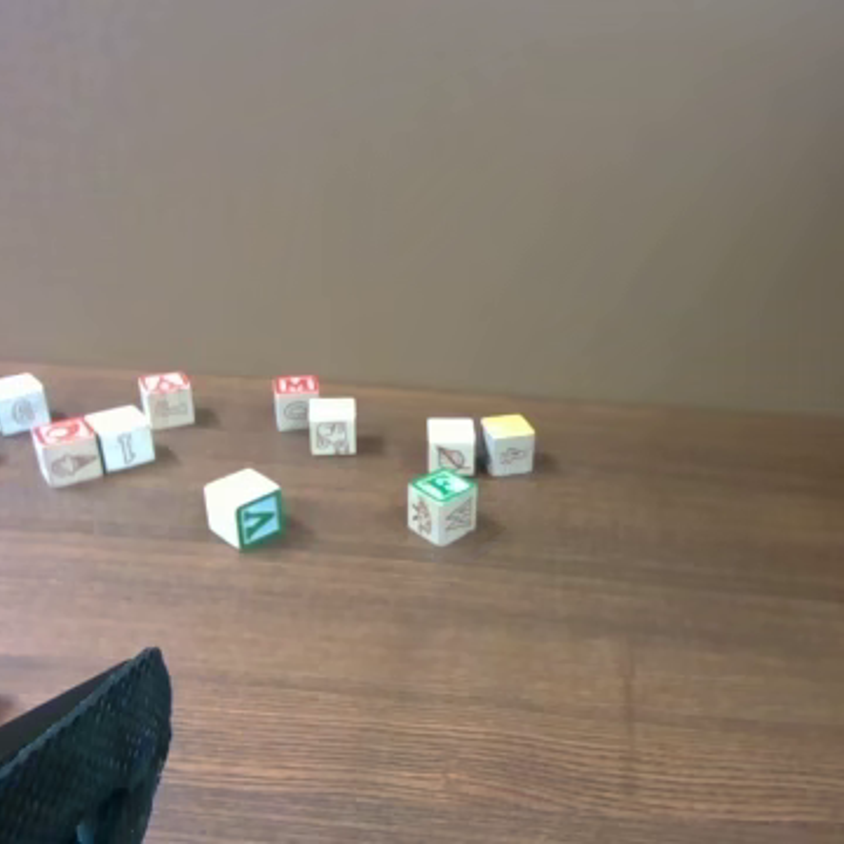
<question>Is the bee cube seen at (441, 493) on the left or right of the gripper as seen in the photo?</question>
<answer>With respect to the fingers, the bee cube seen at (441, 493) is located on the left.</answer>
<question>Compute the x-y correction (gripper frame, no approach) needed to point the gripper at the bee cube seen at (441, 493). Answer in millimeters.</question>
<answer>Aligning the claw with the bee cube seen at (441, 493) in the tool frame takes 56 millimetres to the left and 147 millimetres down.</answer>
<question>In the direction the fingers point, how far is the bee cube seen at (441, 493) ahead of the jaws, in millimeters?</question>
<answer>Projected onto the approach axis, the distance from the fingertips to the bee cube seen at (441, 493) comes to 305 millimetres.</answer>
